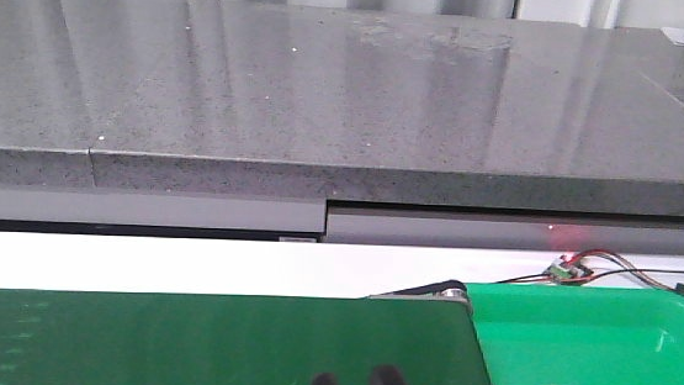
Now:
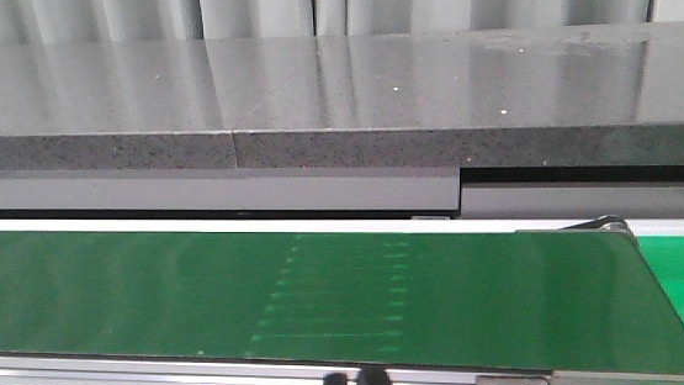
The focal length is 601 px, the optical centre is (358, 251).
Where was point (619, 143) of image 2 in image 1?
[468, 187]
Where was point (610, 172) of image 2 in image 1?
[461, 208]
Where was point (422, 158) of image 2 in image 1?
[289, 189]
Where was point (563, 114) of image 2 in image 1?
[423, 151]
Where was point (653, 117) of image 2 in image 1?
[500, 161]
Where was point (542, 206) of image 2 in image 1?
[401, 234]
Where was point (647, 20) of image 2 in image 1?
[513, 14]
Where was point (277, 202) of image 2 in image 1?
[141, 219]
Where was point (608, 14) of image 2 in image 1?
[478, 6]
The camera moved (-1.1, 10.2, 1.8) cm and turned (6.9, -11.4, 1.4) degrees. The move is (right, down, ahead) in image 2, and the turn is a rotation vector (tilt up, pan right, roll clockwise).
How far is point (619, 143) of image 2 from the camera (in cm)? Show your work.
In image 1: (468, 187)
Lens distortion: small
Without the rotation = (468, 187) rotated by (-6.9, 11.4, -1.4) degrees = (596, 254)
Parallax in y = 254 - 143 = 111 px
Pixels from centre = 254 - 251 = 3 px
Depth = (focal length × move down - pixels from centre × move ahead) / parallax = (601 × 10.2 - 3 × 1.8) / 111 = (6130.2 - 5.4) / 111 = 6124.8 / 111 = 55.2 cm
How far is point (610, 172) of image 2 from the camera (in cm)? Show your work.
In image 1: (461, 208)
Lens distortion: small
Without the rotation = (461, 208) rotated by (-6.9, 11.4, -1.4) degrees = (590, 276)
Parallax in y = 276 - 172 = 104 px
Pixels from centre = 276 - 251 = 25 px
Depth = (focal length × move down - pixels from centre × move ahead) / parallax = (601 × 10.2 - 25 × 1.8) / 104 = (6130.2 - 45) / 104 = 6085.2 / 104 = 58.5 cm
